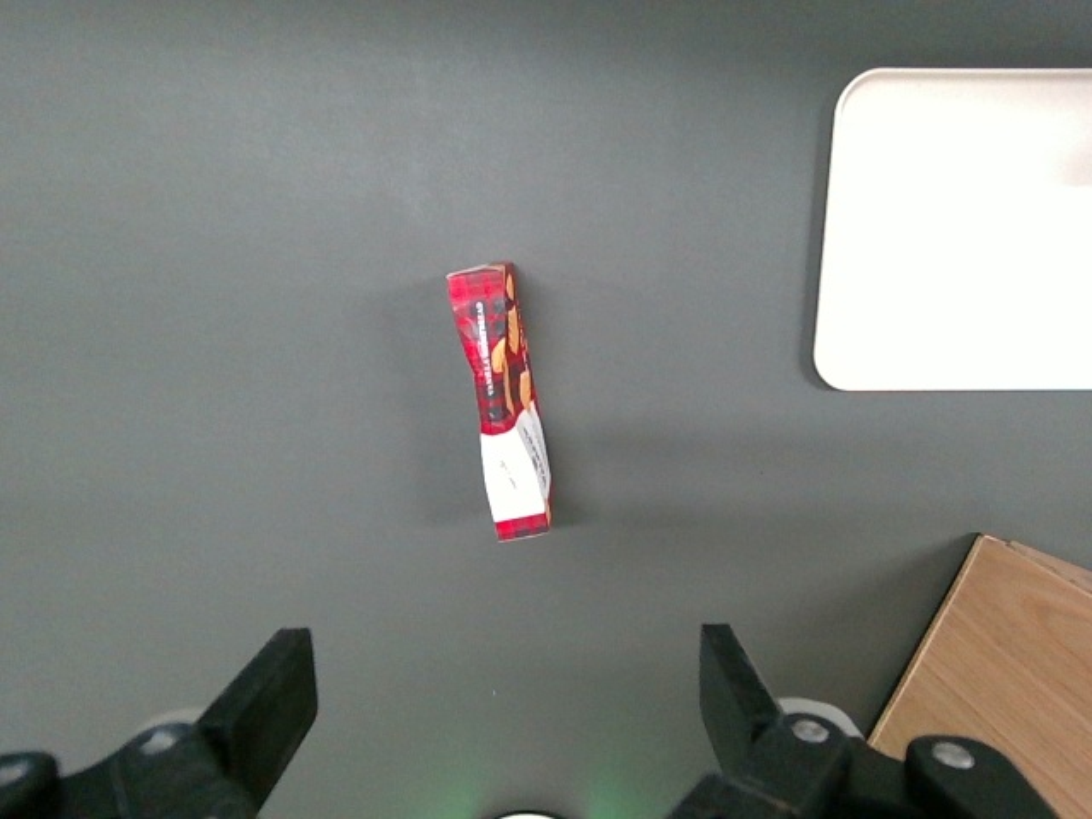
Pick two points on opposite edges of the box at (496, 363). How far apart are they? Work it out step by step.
Real span ≈ 20.5 cm
Edges: (478, 266), (528, 534)
Span in pixels = √((528 - 478)² + (534 - 266)²) = 273 px
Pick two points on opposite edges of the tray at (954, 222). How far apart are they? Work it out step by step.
Real span ≈ 26.5 cm
Edges: (952, 69), (952, 389)
Span in pixels = 389 - 69 = 320 px
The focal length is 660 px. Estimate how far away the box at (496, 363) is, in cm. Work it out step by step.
Distance = focal length × real span / span in pixels = 660 × 20.5 / 273 = 49.6 cm
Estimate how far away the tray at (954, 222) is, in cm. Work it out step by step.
Distance = focal length × real span / span in pixels = 660 × 26.5 / 320 = 54.7 cm
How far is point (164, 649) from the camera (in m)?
0.636
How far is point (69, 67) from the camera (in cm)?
51.7
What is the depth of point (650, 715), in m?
0.662
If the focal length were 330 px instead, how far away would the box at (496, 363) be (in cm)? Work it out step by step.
Distance = focal length × real span / span in pixels = 330 × 20.5 / 273 = 24.8 cm
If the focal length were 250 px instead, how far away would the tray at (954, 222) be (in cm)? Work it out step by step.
Distance = focal length × real span / span in pixels = 250 × 26.5 / 320 = 20.7 cm
